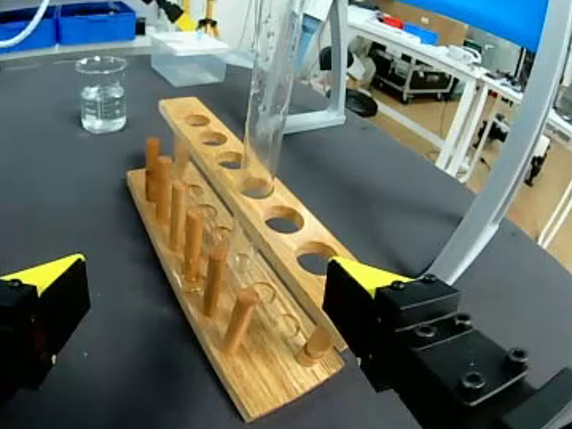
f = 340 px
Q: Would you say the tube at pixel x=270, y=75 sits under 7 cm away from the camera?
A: No
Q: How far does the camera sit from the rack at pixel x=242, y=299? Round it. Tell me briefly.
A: Estimated at 15 cm.
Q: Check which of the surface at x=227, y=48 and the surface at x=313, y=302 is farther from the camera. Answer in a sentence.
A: My answer is the surface at x=227, y=48.
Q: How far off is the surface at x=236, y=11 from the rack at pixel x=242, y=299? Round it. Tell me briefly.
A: About 262 cm, straight-line.
